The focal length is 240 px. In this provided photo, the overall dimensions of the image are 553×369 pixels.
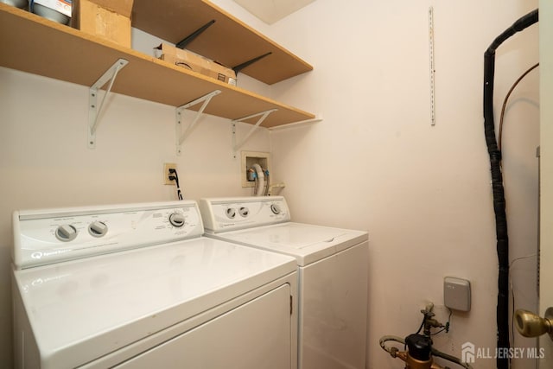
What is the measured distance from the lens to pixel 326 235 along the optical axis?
4.18 feet

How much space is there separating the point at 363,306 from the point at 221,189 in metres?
1.10

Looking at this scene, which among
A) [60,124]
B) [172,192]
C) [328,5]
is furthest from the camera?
[328,5]

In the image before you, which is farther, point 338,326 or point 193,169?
point 193,169

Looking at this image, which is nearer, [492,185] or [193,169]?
[492,185]

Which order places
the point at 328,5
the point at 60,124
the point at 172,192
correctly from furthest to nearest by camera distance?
the point at 328,5 → the point at 172,192 → the point at 60,124

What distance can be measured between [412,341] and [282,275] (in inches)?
32.3

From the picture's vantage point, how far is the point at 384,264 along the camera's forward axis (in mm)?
1419

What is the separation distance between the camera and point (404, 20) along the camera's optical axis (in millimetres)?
1348

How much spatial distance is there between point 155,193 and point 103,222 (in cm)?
39

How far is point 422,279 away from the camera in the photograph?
1291mm

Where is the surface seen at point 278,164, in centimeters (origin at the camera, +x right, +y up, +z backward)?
(2, 16, -195)

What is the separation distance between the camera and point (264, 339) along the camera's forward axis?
2.42ft

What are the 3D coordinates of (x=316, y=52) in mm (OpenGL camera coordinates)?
(284, 933, -1728)

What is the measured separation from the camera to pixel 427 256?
1.28 m

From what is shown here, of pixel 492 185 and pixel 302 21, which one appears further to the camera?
pixel 302 21

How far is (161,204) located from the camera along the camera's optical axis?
1.11m

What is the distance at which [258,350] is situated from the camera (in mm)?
722

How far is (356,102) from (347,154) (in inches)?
12.8

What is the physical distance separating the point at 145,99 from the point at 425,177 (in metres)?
1.53

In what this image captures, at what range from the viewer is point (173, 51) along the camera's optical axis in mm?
1078

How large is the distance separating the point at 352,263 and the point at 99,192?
1.24 meters

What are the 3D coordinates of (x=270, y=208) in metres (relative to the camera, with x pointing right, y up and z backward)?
(-0.04, -0.16, -1.61)
